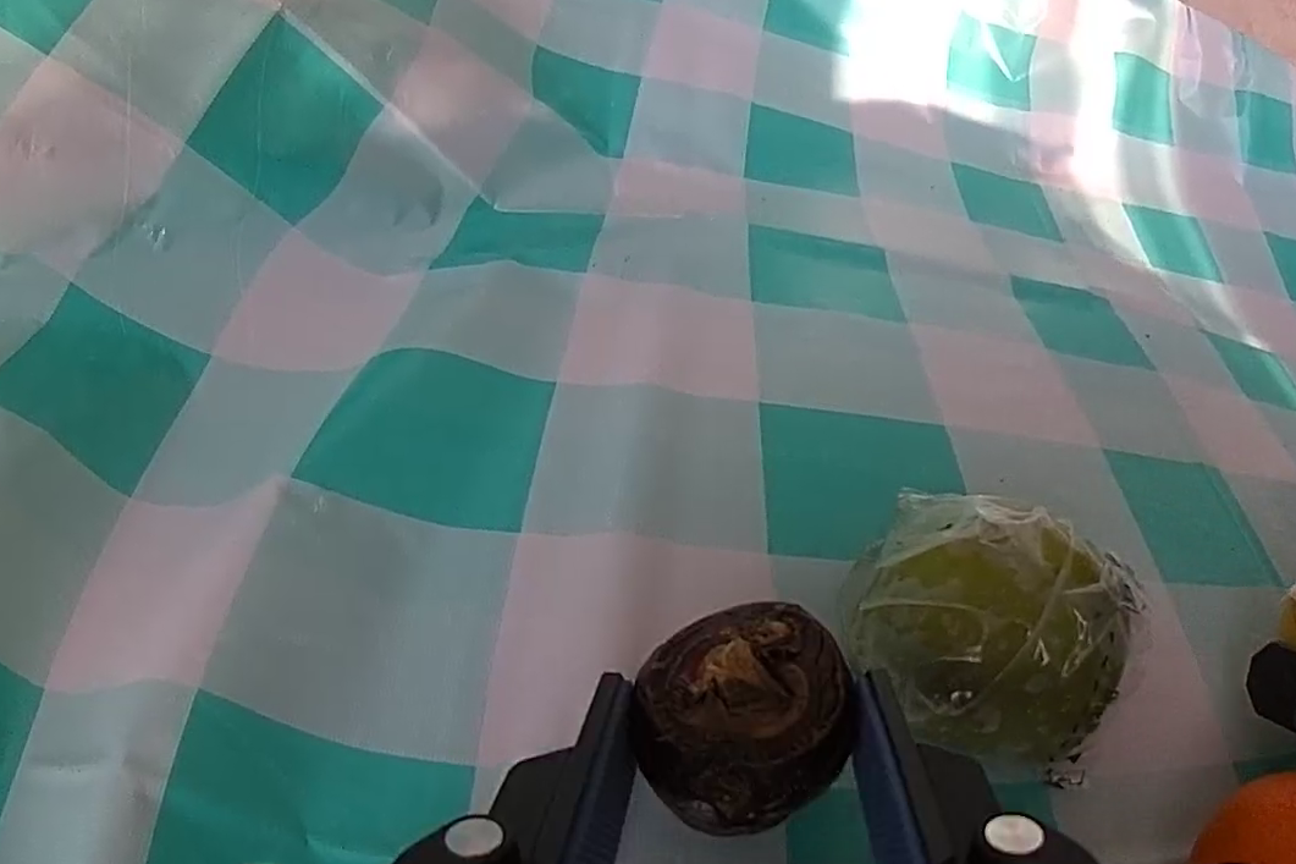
The dark brown wrinkled fruit at pixel (740, 713) measures 36 millimeters across.
In this photo, of the dark brown wrinkled fruit at pixel (740, 713) and the plastic-wrapped green fruit at pixel (998, 625), the more distant one is the plastic-wrapped green fruit.
